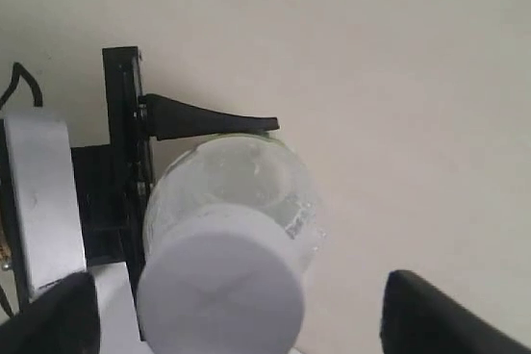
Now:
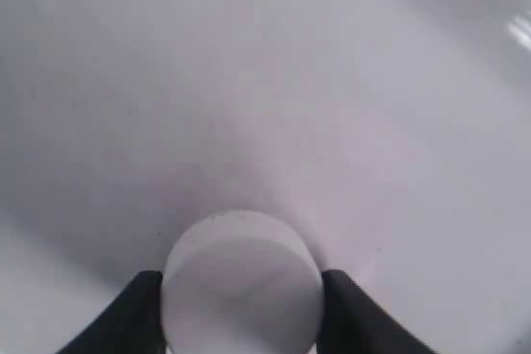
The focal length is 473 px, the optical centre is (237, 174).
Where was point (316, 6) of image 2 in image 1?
out of view
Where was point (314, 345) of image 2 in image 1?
on the gripper
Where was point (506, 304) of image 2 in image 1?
out of view
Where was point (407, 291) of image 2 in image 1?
out of view
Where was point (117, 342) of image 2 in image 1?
on the gripper
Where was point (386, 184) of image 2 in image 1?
out of view
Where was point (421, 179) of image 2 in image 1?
out of view
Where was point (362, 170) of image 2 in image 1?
out of view
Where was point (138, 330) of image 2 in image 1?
on the gripper
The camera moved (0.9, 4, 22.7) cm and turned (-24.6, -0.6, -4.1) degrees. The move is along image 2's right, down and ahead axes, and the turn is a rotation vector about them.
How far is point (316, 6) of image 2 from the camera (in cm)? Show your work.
Match in image 1: out of view, so can't triangulate
Estimated depth ≈ 11.2 cm
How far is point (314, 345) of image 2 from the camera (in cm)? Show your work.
Match in image 1: it moves with the camera, so can't triangulate
Estimated depth ≈ 8.2 cm
